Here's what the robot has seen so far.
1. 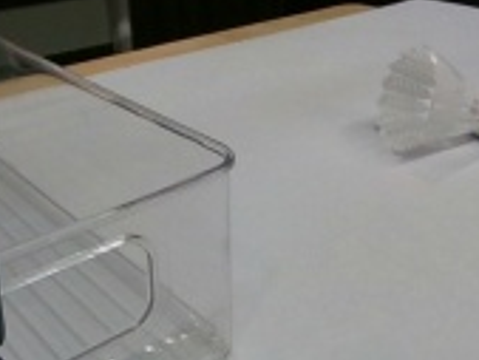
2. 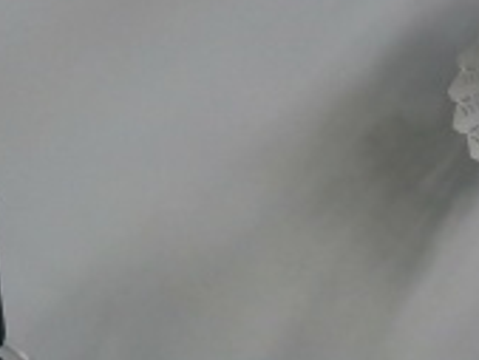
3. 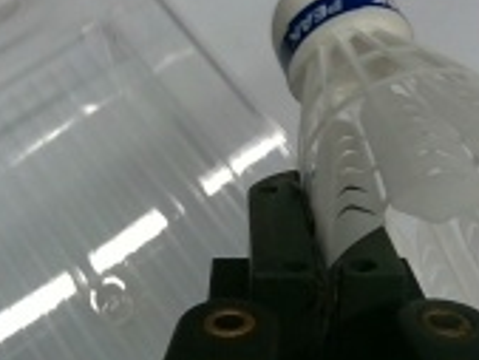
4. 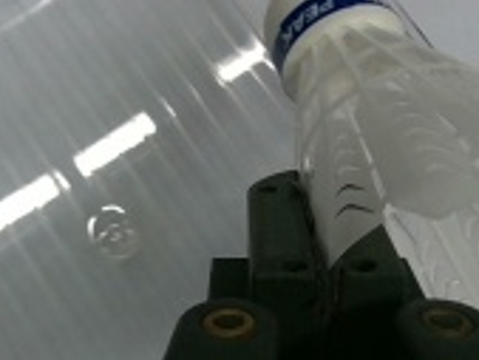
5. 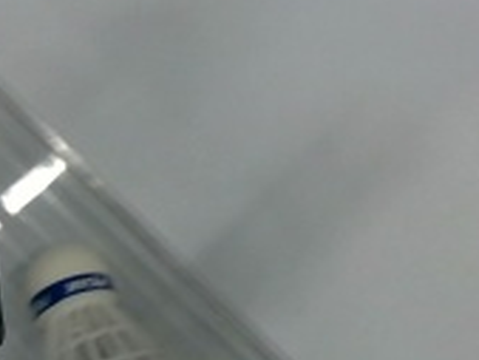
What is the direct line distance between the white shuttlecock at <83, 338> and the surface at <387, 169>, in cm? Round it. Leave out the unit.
12
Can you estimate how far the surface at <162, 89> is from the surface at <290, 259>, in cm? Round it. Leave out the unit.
8
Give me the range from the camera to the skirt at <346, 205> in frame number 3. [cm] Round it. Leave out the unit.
10
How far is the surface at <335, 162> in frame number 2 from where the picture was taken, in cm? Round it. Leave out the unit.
32
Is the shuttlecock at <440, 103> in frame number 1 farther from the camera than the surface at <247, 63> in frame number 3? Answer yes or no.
Yes
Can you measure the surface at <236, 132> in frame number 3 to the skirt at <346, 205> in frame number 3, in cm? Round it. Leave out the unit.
19
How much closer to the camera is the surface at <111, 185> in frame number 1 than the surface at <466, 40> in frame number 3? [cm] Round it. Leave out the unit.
6
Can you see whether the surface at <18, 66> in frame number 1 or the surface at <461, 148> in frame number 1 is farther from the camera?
surface at <461, 148> in frame number 1
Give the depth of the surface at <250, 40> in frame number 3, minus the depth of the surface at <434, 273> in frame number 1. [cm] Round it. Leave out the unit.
5
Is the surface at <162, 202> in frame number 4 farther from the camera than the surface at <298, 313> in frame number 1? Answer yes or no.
No
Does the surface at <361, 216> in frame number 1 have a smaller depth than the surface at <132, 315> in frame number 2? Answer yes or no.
No
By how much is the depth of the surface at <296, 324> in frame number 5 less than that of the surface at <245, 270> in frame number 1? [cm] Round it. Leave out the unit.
5
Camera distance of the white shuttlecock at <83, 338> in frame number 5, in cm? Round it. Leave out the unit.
19
